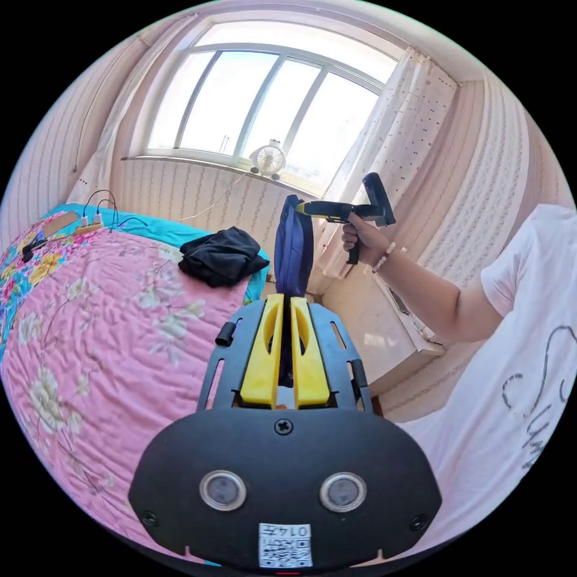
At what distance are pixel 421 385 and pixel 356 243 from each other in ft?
3.240

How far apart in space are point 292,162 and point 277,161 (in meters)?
0.170

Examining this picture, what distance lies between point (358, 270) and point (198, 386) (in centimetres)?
128.2

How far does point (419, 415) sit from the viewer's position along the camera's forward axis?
0.658m

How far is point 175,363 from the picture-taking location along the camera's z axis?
0.312 m

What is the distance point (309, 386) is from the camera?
6.5 cm

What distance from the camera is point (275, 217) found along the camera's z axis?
1272 millimetres

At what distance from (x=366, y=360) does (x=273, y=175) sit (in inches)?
56.22

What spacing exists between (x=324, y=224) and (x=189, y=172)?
1.162m

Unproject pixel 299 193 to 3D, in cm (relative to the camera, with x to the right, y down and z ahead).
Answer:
(7.5, -75.6, 113.6)

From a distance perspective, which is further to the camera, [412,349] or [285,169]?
[285,169]

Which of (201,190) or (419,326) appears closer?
(419,326)

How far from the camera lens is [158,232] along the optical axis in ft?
2.087

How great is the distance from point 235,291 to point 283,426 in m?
0.542

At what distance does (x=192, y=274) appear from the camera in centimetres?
52.6

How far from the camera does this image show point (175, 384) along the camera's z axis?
27.8 centimetres

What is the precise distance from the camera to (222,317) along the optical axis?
1.513 feet

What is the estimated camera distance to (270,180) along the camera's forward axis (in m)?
1.068

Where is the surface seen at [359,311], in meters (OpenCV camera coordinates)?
(0.501, 0.121, 1.159)

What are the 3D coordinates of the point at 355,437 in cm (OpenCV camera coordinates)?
(2.2, 4.6, 4.1)

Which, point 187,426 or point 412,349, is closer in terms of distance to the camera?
point 187,426

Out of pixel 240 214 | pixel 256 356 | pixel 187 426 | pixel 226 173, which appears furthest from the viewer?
pixel 240 214

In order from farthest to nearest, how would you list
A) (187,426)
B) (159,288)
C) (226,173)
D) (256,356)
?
(226,173) > (159,288) > (256,356) > (187,426)
